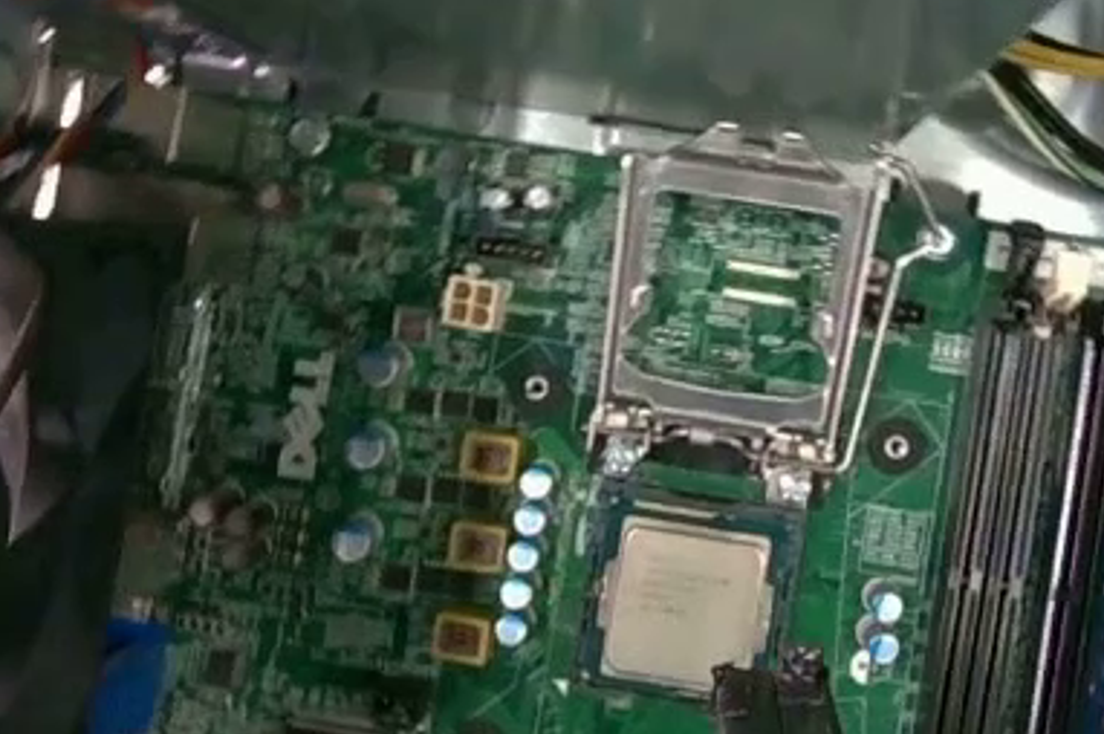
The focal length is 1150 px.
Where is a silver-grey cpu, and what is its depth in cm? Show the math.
Location: (683, 602)
Endpoints: (605, 594), (771, 623)
Size in the image = √((771 − 605)² + (623 − 594)²) = 169 px
Real size ≈ 3.4 cm
Depth = focal length × real size ÷ size in the image = 1150 × 3.4 ÷ 169 = 23.1 cm
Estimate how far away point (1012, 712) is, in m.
0.23
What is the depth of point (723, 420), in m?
0.23
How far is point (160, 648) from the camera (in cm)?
23.3
